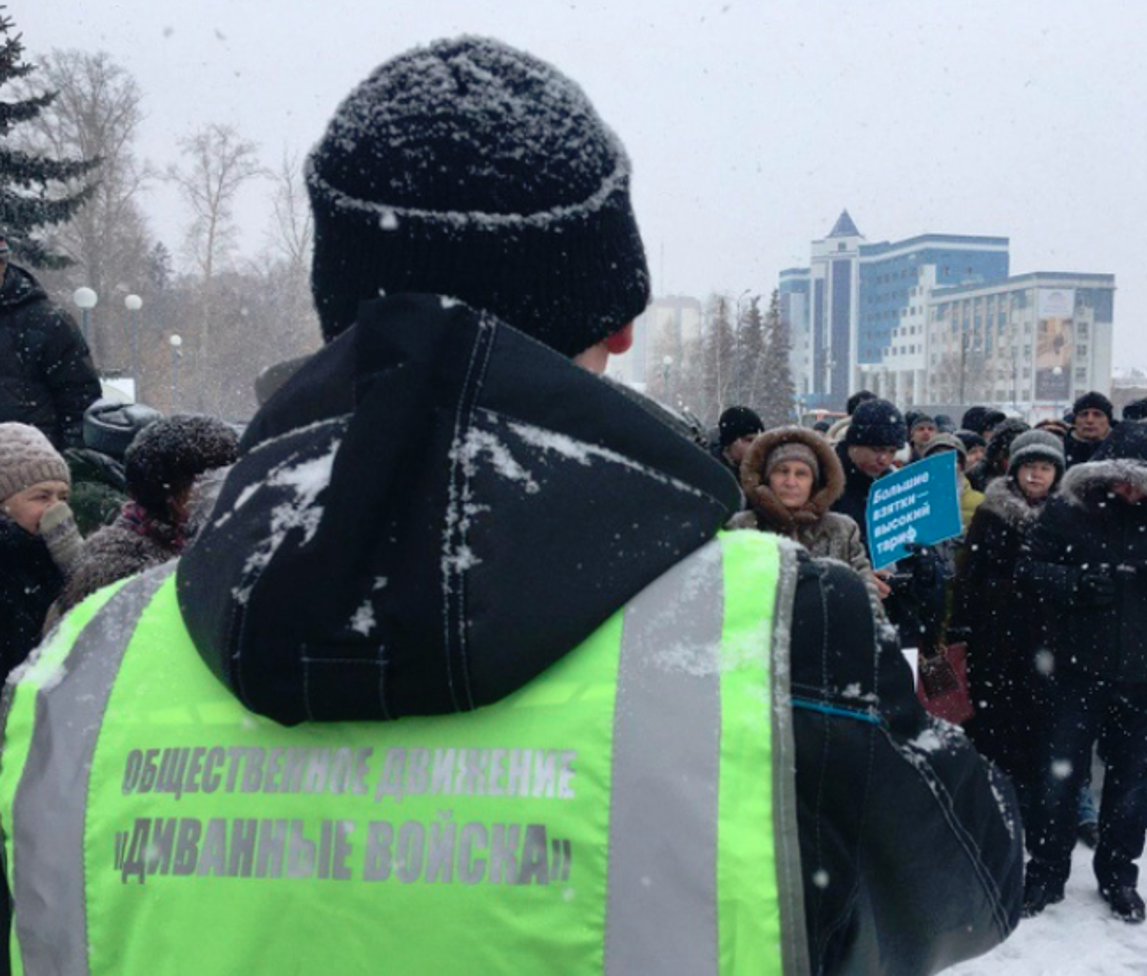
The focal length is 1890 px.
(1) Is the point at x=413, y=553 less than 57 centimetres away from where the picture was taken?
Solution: No.
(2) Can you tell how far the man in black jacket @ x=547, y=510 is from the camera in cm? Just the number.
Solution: 131
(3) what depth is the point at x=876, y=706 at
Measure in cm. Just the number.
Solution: 133
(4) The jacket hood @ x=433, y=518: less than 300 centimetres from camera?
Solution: Yes.
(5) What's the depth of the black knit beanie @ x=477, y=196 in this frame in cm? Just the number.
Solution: 135
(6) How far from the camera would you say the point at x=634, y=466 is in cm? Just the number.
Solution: 134
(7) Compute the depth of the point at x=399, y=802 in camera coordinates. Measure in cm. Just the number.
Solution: 132
